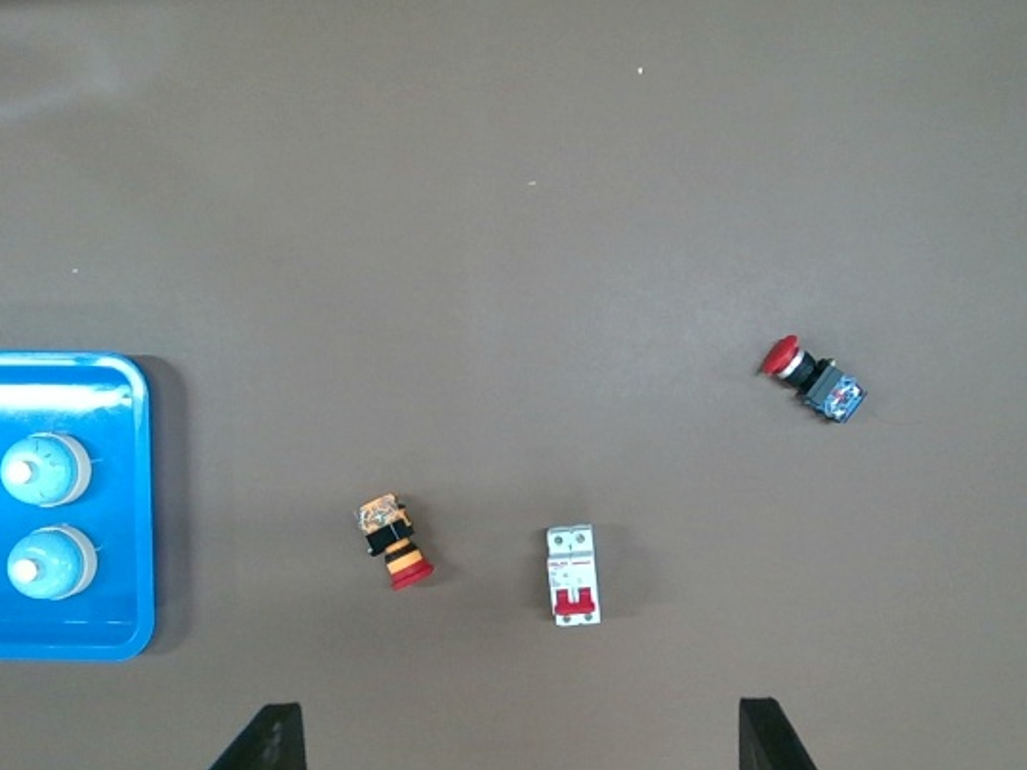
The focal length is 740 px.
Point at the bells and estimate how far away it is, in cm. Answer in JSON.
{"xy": [44, 473], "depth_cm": 61.0}
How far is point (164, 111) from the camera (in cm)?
62.4
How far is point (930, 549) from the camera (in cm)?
62.1
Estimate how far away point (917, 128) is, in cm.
59.9
